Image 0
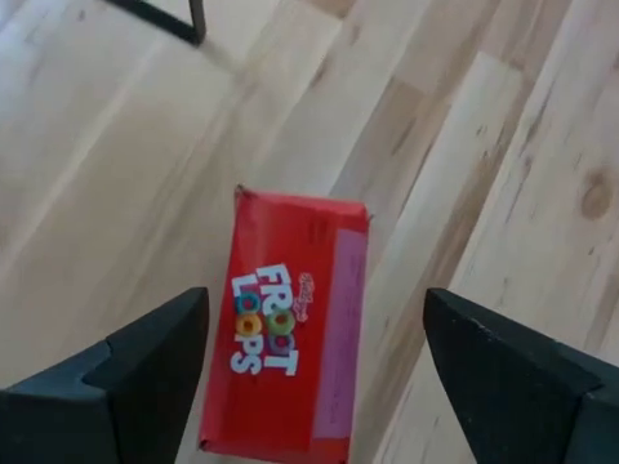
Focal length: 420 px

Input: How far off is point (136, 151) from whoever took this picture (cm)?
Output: about 24.0 cm
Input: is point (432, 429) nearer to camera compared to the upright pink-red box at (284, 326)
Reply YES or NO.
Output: NO
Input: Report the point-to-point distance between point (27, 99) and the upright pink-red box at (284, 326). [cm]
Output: about 22.7 cm
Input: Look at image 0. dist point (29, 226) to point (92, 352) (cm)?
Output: about 19.8 cm
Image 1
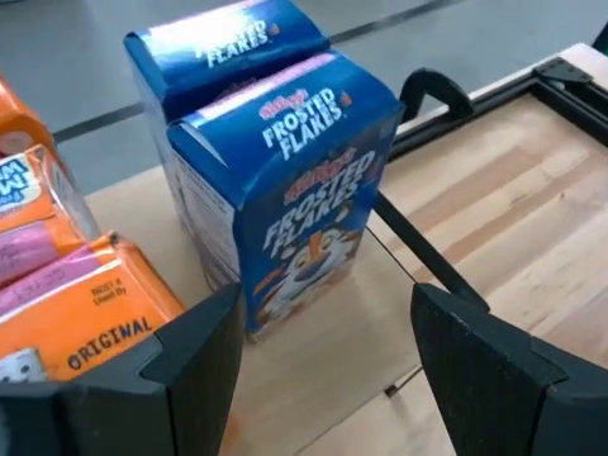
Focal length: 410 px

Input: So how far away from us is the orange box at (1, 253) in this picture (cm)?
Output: about 9.7 cm
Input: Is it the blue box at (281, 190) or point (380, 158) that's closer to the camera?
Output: the blue box at (281, 190)
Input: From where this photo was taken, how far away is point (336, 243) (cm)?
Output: about 18.9 cm
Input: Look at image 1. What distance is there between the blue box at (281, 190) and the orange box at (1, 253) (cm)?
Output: about 7.5 cm
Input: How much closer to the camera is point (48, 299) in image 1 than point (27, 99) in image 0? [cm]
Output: 14.5 cm
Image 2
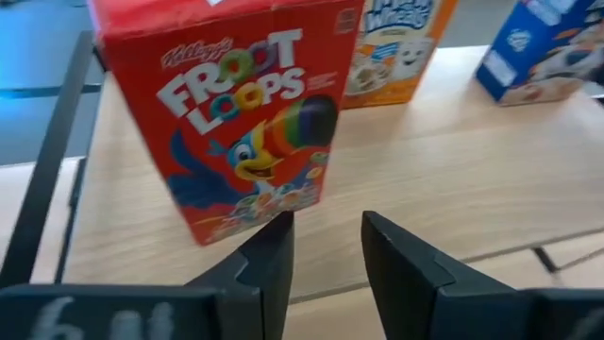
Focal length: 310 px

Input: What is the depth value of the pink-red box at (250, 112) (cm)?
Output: about 10.2 cm
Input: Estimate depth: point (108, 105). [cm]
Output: about 21.6 cm
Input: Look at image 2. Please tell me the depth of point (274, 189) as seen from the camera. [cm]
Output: about 14.7 cm
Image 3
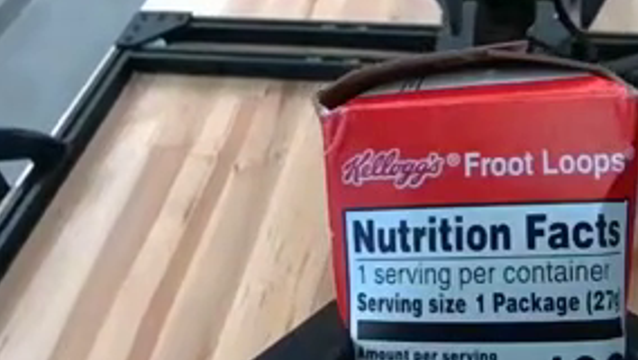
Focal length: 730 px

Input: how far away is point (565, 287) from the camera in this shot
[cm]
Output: about 8.3 cm
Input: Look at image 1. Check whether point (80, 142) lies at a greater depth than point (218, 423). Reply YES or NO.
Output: YES
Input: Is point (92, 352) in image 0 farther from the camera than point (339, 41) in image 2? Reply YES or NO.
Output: NO
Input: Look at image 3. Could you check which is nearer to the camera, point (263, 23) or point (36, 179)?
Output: point (36, 179)
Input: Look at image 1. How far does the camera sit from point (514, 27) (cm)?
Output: about 240.9 cm
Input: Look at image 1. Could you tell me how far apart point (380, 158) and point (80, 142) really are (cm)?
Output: about 181.1 cm
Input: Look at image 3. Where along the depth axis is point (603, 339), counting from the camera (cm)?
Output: about 8.3 cm
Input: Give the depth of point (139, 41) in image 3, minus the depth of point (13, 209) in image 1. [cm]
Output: 66.4 cm
